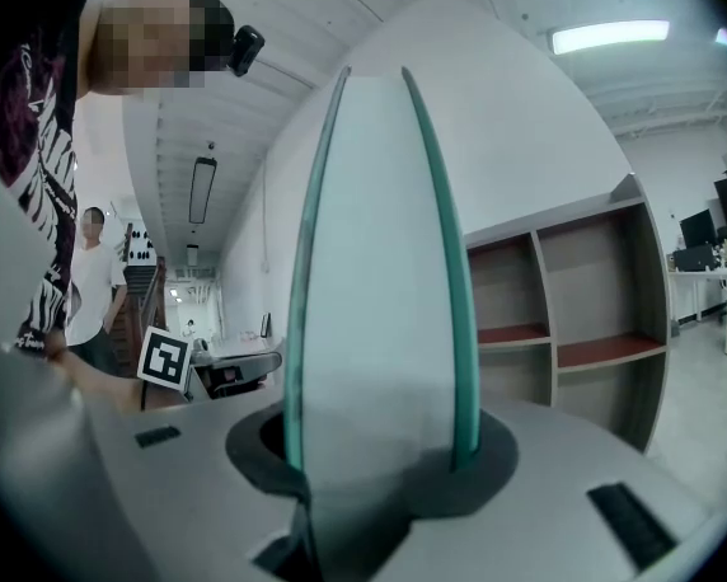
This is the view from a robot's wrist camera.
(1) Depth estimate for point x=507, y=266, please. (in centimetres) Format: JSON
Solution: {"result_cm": 41.4}
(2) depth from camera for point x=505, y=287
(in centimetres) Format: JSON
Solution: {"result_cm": 42.3}
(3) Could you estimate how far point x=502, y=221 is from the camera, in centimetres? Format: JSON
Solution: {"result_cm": 41.3}
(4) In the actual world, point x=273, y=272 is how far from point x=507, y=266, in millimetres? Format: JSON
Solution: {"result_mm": 1449}
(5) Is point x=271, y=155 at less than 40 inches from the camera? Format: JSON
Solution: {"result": false}
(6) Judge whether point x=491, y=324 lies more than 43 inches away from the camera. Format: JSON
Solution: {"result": false}
